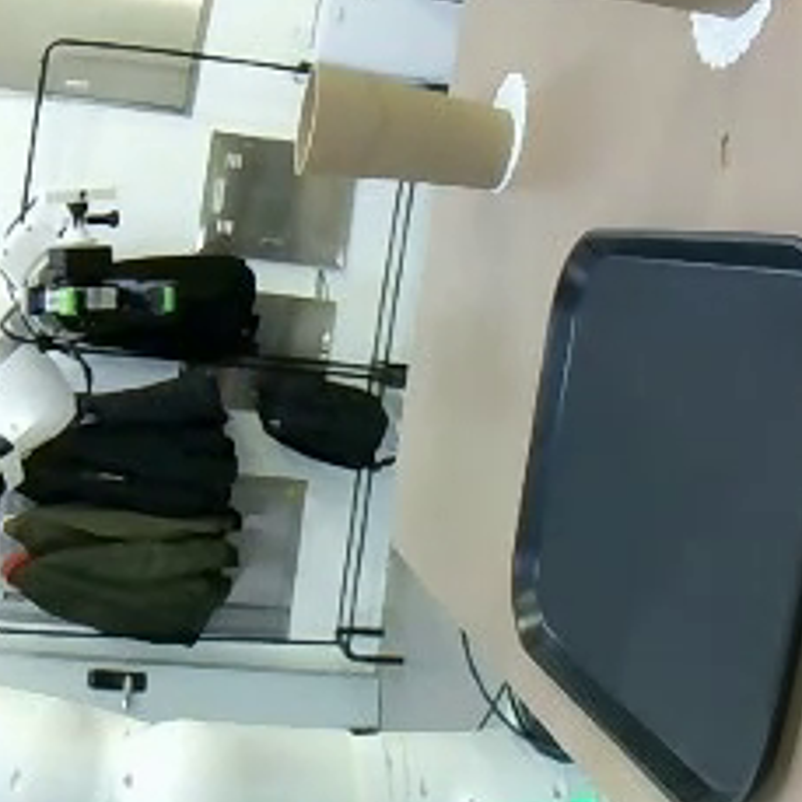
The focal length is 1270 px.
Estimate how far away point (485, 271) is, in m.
0.981
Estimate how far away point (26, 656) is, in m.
4.290
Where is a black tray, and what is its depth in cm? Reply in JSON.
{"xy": [698, 348], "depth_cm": 62.5}
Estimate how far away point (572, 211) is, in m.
0.804
